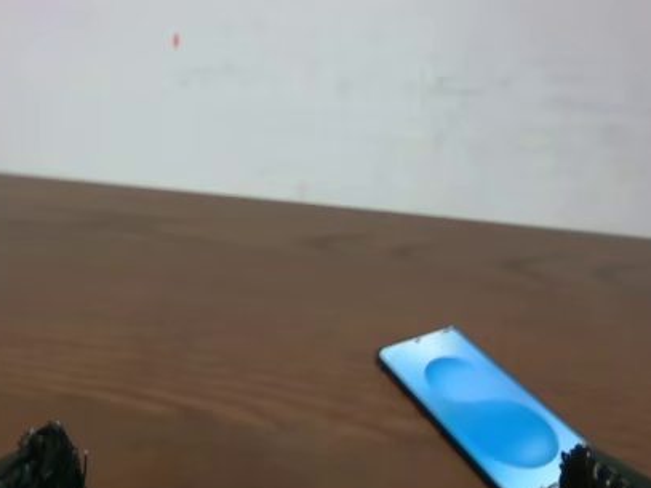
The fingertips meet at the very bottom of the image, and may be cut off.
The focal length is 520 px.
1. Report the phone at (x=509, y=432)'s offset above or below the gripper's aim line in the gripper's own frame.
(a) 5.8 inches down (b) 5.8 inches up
(a) 5.8 inches down
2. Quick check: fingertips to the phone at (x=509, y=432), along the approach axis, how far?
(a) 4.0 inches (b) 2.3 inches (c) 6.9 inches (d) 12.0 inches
(c) 6.9 inches
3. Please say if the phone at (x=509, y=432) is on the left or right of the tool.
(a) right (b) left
(a) right
